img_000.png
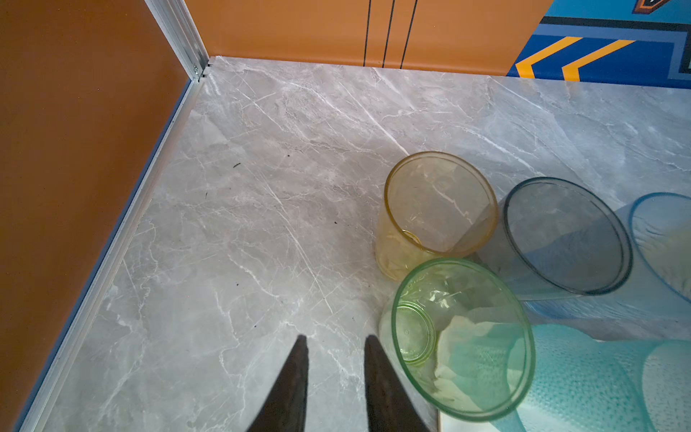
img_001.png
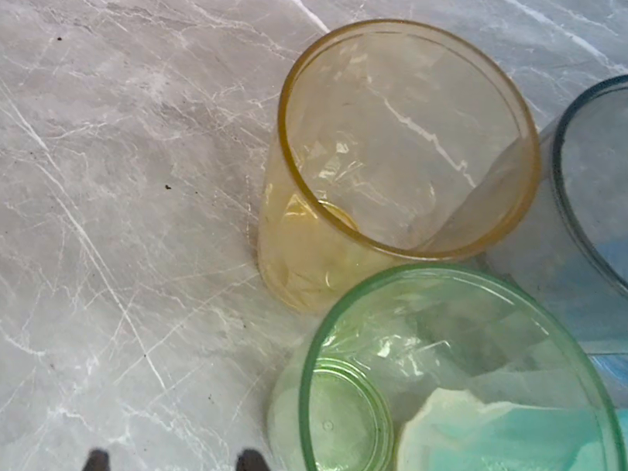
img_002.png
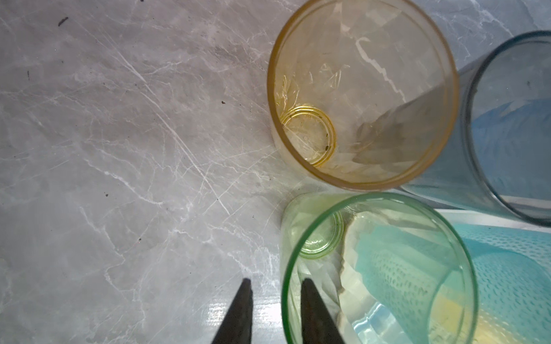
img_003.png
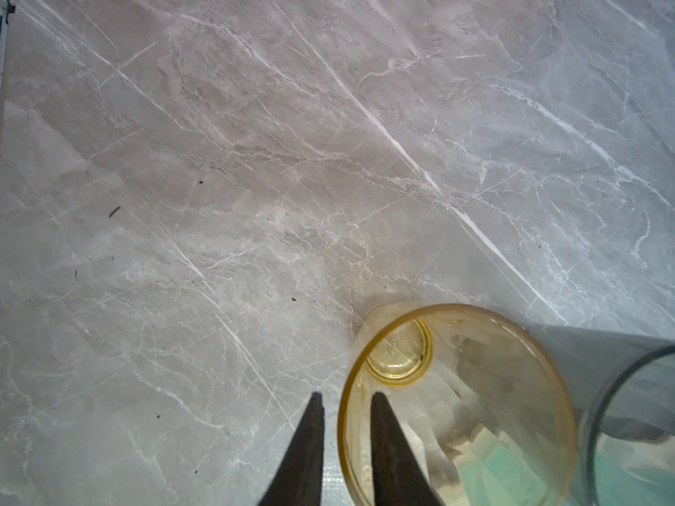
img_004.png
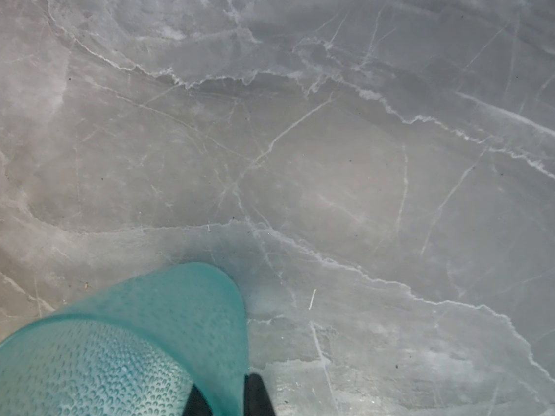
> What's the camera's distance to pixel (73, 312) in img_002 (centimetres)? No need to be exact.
22 cm
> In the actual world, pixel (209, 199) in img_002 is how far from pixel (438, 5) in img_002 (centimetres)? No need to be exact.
32 cm
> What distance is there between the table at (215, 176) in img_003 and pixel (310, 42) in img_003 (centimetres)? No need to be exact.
15 cm
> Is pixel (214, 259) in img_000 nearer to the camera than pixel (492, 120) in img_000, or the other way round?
pixel (214, 259) in img_000
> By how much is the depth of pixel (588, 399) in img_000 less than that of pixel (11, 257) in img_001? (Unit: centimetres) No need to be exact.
9 cm
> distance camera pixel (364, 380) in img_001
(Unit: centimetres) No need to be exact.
29 cm
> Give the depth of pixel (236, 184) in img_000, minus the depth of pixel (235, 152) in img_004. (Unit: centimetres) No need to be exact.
16 cm
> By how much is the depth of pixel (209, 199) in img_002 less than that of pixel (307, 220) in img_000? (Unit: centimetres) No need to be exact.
10 cm
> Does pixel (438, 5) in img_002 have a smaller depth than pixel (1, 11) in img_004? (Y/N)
N
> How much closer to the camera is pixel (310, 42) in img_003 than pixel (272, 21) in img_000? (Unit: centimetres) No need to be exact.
17 cm
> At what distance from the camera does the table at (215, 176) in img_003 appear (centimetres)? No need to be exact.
26 cm
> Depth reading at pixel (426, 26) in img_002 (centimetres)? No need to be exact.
10 cm
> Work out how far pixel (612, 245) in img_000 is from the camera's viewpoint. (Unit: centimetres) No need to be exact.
17 cm
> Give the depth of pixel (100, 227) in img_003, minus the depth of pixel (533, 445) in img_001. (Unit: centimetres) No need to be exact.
6 cm
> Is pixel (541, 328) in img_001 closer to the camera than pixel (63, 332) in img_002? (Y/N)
Y
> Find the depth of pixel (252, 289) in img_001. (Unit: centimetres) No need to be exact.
30 cm
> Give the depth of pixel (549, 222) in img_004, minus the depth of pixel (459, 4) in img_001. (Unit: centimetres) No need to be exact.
-20 cm
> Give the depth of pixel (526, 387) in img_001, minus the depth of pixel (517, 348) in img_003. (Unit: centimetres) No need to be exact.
8 cm
